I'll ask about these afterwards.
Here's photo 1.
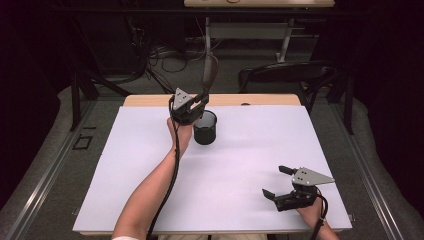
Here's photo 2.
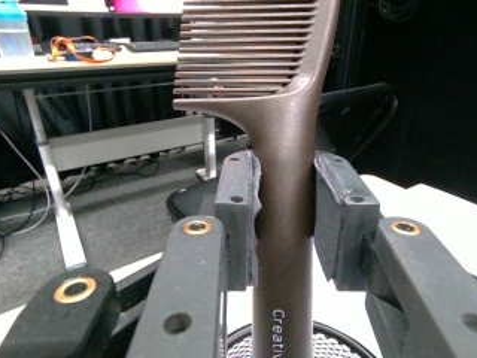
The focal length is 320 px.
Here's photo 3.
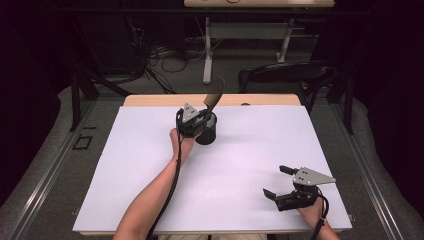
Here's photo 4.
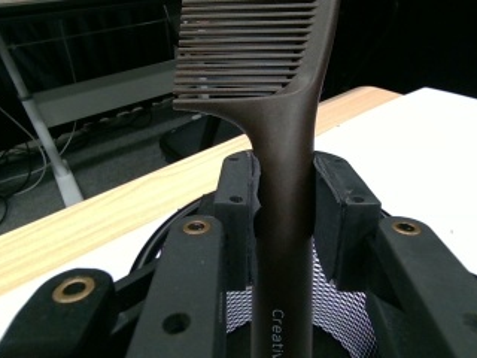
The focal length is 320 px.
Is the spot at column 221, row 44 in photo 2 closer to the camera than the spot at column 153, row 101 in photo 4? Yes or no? yes
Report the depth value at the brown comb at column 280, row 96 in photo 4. around 10 centimetres
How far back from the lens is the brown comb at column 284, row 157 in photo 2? around 10 centimetres
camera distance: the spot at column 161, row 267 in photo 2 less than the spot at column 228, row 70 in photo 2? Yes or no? yes
